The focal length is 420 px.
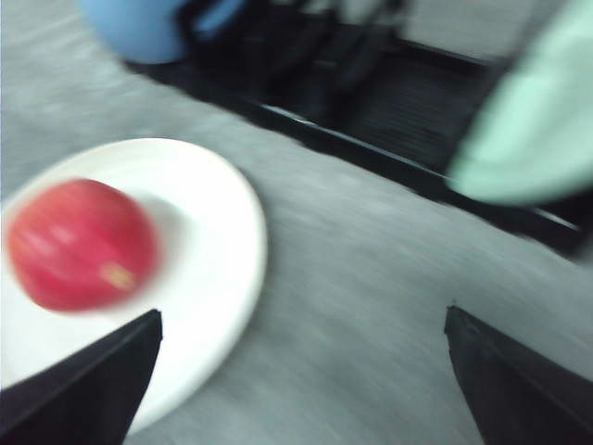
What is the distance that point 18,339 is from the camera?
0.865 feet

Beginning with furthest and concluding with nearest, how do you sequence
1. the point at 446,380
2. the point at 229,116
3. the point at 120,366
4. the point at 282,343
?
1. the point at 229,116
2. the point at 282,343
3. the point at 446,380
4. the point at 120,366

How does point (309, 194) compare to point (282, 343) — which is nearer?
point (282, 343)

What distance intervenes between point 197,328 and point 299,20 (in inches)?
10.00

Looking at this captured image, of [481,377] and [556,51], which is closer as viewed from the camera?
[481,377]

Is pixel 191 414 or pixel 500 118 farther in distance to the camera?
pixel 500 118

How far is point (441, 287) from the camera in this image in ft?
0.798

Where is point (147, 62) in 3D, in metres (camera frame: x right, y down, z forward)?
(-0.126, -0.127, 0.338)

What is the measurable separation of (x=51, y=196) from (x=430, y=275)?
0.218 m

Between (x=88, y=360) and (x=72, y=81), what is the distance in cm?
38.0

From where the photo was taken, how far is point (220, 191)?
285mm

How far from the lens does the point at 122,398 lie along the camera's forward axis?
10.0 centimetres

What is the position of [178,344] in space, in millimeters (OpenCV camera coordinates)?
(-73, 71, 243)

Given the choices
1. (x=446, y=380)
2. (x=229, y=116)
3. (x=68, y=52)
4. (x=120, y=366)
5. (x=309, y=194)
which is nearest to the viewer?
(x=120, y=366)

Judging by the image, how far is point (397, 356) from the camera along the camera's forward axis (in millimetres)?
228

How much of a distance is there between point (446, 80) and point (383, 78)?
1.85 inches

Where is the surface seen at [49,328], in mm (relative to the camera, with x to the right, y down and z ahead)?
(-162, 68, 267)

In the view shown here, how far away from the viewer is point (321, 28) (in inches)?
13.15

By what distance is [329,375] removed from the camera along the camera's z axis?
0.748ft

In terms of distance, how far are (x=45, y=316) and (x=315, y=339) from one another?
176 mm

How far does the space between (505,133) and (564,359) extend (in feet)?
0.409

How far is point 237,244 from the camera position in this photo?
10.47 inches

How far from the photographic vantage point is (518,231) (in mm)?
249
